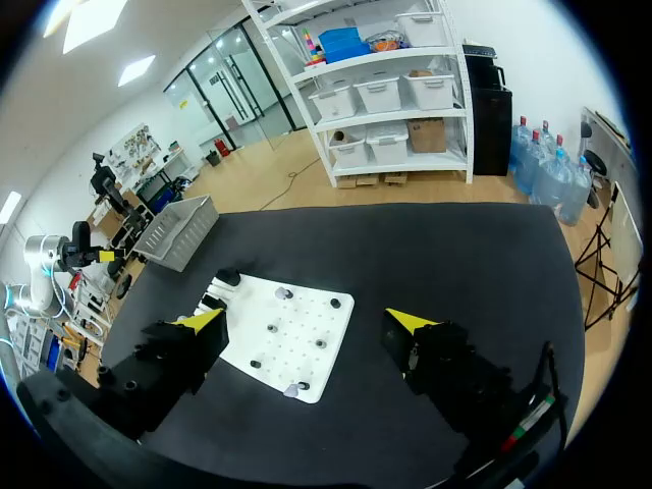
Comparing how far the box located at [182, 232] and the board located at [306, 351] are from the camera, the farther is the box.
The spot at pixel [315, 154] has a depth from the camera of 95.9 inches.
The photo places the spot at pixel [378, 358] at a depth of 8.7 inches.
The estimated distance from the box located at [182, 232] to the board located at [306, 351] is 17.6 inches.
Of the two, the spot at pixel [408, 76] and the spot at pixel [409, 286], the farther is the spot at pixel [408, 76].
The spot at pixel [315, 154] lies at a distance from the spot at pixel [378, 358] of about 98.1 inches.
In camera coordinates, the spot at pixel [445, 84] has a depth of 32.4 inches.
